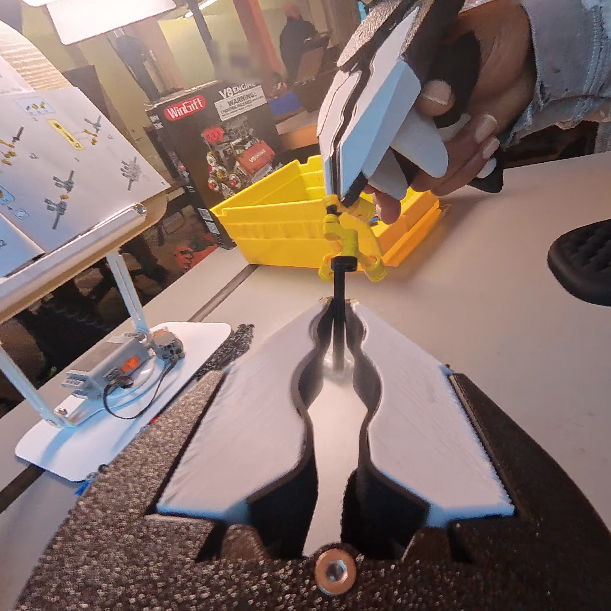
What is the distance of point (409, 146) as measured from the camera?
0.18 meters

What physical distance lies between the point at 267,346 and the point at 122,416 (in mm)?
350

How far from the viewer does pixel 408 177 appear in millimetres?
227

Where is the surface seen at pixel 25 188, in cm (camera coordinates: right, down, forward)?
(-23.4, -9.6, 35.0)

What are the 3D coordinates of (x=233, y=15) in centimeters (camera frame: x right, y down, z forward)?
(-72.4, -309.5, 438.3)

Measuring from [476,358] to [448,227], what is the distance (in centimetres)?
26.8

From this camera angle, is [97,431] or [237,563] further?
[97,431]

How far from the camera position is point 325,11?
5153 millimetres

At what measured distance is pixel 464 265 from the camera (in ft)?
1.33

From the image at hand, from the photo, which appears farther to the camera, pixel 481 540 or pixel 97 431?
pixel 97 431

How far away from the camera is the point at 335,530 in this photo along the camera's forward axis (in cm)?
21.0

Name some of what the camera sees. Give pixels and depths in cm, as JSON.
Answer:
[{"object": "grey table", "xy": [565, 424], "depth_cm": 20.9}, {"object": "thin black axle", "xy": [338, 283], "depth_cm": 14.9}, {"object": "stand", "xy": [45, 272], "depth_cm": 32.2}]

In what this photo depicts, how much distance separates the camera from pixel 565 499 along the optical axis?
0.06m

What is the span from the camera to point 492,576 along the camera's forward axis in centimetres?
4.6

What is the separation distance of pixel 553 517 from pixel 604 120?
0.34 metres

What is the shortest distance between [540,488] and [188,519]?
0.210 ft

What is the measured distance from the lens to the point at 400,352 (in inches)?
3.96
